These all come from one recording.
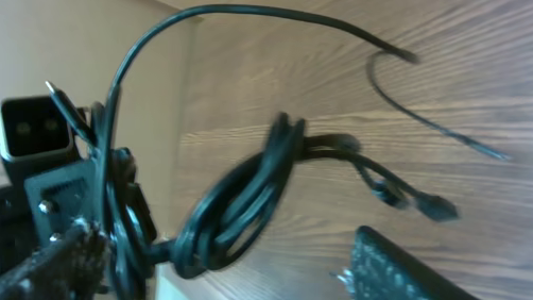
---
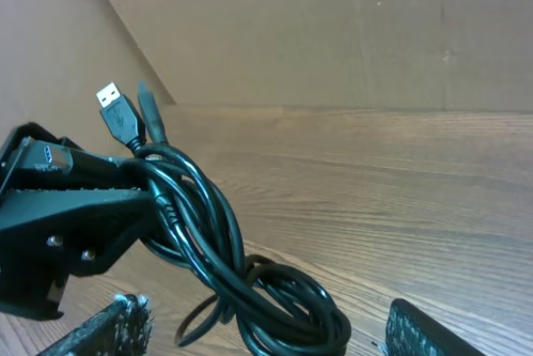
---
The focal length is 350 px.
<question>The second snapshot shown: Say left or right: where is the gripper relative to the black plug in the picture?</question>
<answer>right</answer>
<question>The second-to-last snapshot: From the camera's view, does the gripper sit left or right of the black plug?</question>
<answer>left</answer>
